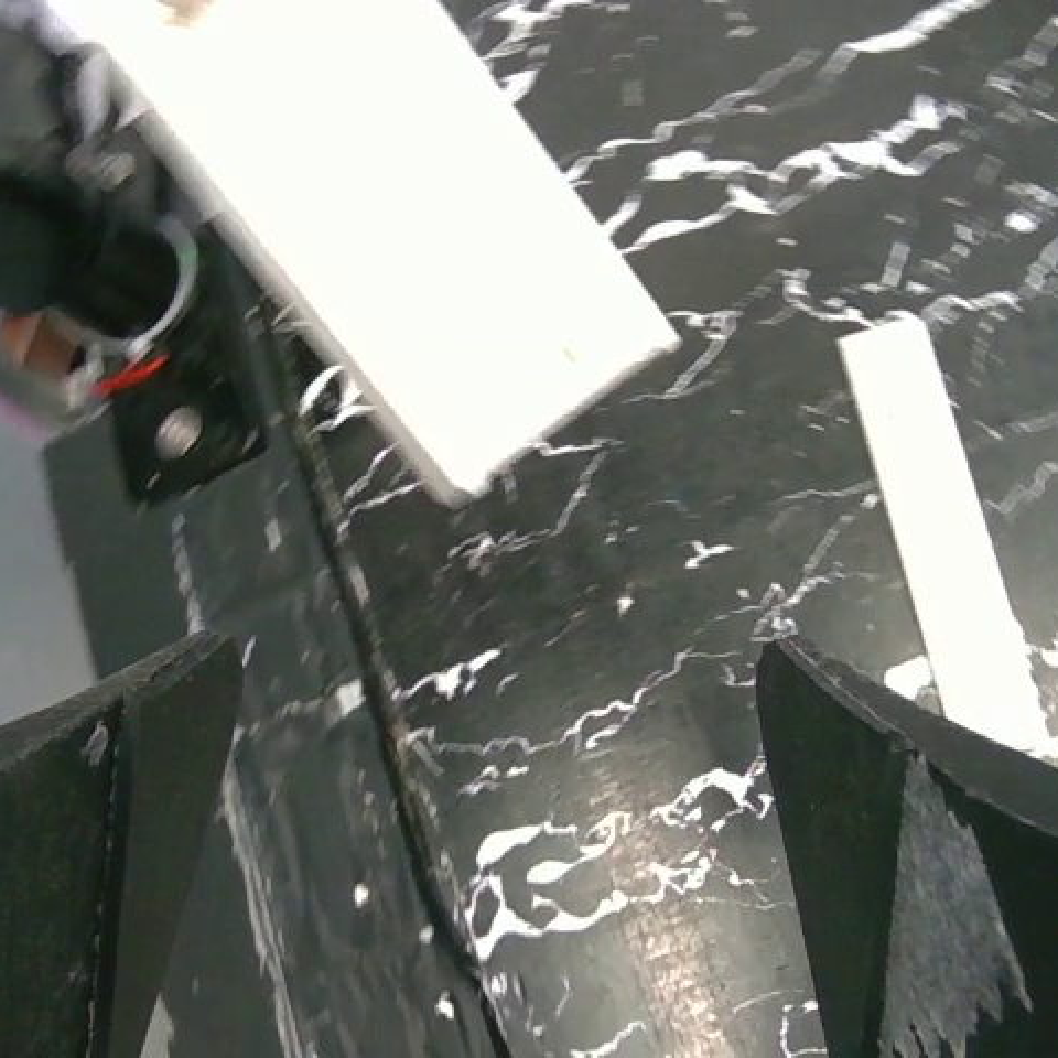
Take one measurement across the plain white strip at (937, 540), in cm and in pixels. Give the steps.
Real size ~ 2.9 cm
Edge pixels: (900, 552), (987, 526)
Apparent size = sqrt((987 - 900)**2 + (552 - 526)**2) = 91 px
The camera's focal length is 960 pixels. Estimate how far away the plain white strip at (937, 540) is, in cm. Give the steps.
Depth = focal length * real size / apparent size = 960 * 2.9 / 91 = 30.6 cm
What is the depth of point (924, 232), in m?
0.349
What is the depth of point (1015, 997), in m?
0.071
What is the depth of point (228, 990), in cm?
36.4
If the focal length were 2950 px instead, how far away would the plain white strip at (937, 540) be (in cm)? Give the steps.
Depth = focal length * real size / apparent size = 2950 * 2.9 / 91 = 94.0 cm
